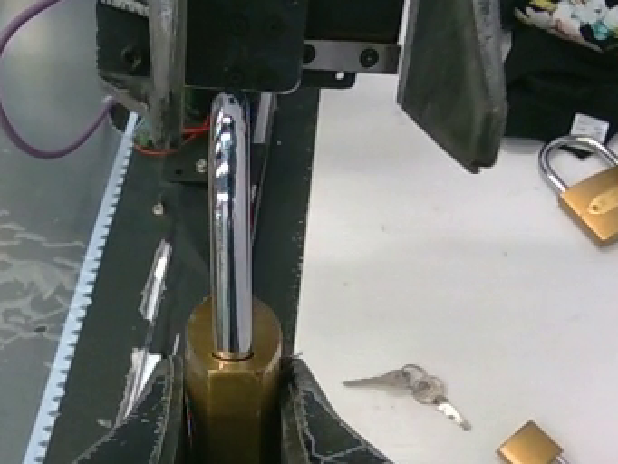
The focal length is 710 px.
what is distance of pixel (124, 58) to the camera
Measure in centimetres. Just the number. 19.7
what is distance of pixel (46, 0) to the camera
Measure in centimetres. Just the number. 75.5
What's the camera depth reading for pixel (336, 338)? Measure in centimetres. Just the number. 49.7
